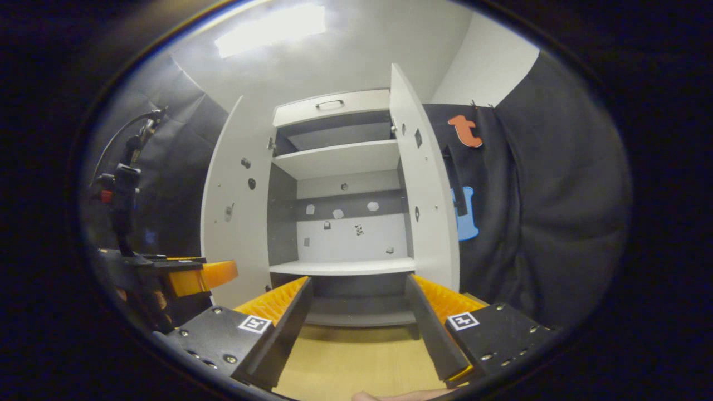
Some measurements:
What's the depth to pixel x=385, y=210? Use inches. Looks like 32.2 inches.
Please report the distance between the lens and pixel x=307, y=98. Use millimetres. 642 millimetres or so.
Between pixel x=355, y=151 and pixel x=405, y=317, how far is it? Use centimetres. Around 70.8 centimetres.
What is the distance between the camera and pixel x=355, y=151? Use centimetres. I'd estimate 62.2 centimetres.
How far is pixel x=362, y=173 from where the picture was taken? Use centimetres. Approximately 85.8 centimetres.
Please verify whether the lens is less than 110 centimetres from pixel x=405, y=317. Yes
